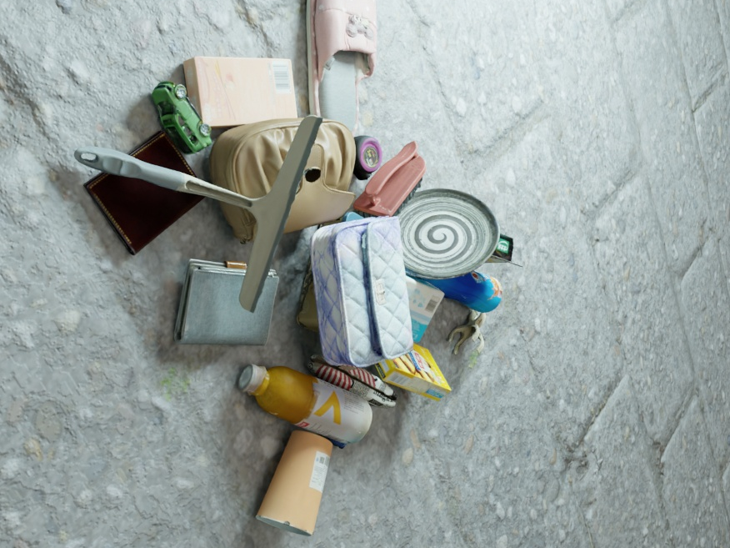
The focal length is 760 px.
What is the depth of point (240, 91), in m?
0.958
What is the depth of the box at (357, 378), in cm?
109.2
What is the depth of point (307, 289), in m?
1.048
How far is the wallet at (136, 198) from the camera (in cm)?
88.1
